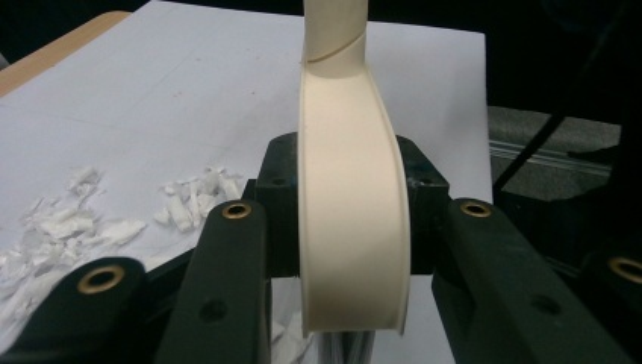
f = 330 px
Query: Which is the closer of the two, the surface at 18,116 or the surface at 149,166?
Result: surface at 149,166
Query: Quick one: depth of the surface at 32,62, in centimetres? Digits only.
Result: 43.5
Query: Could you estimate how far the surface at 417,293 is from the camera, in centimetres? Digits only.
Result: 20.2
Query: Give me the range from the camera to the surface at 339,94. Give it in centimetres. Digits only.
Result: 9.5
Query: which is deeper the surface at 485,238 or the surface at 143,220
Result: surface at 143,220
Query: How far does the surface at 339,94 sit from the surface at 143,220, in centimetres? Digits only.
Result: 20.7
